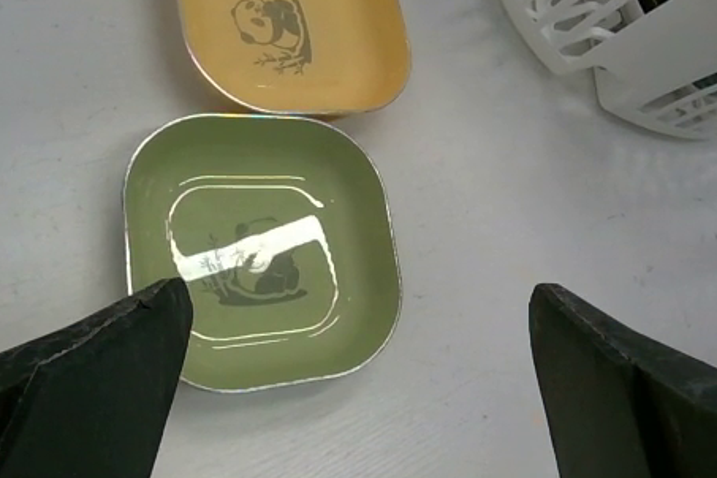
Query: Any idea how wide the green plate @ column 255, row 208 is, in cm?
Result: about 14.2cm
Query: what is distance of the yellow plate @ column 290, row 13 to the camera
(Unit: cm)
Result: about 40.4cm
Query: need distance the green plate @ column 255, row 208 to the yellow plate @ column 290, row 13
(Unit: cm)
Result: about 13.7cm
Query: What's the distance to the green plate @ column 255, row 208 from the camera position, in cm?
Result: about 35.6cm
